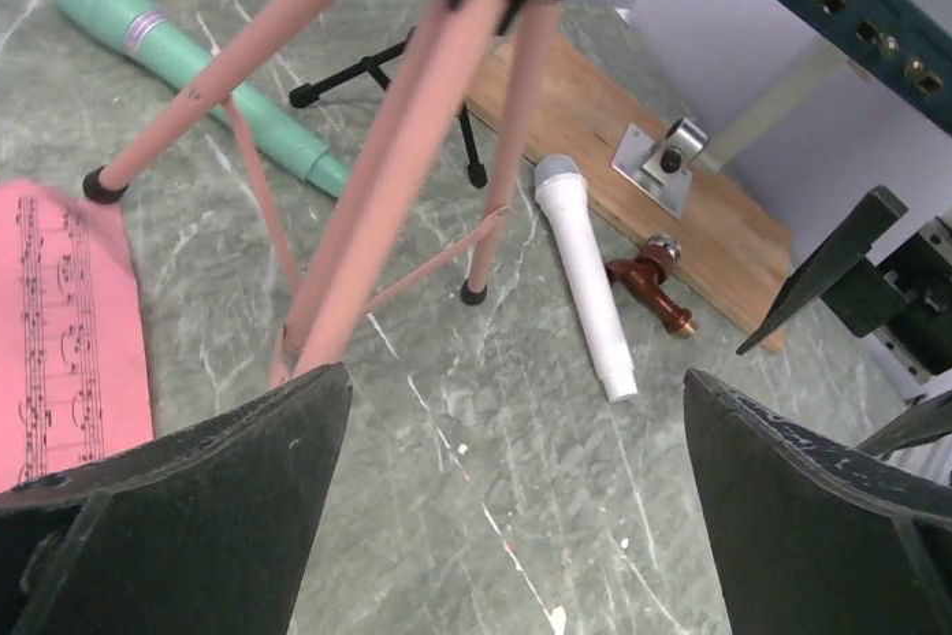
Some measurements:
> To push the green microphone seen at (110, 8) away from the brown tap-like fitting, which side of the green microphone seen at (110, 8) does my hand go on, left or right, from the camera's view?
right
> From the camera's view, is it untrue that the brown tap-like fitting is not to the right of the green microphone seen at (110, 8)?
yes
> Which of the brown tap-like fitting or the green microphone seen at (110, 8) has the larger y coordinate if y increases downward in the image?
the brown tap-like fitting
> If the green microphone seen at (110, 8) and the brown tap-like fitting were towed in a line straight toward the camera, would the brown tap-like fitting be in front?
no
